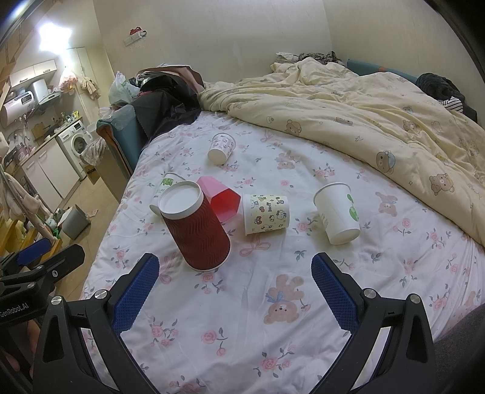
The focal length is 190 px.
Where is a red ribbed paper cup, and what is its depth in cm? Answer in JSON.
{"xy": [195, 228], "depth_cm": 22.6}
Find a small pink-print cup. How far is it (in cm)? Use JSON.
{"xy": [221, 147], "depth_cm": 47.0}
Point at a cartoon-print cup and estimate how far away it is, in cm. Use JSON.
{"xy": [265, 213], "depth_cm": 27.5}
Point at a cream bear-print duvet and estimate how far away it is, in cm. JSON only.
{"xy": [363, 106], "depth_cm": 49.9}
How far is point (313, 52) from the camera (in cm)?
115.1
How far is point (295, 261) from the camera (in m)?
0.26
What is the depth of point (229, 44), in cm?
116.1
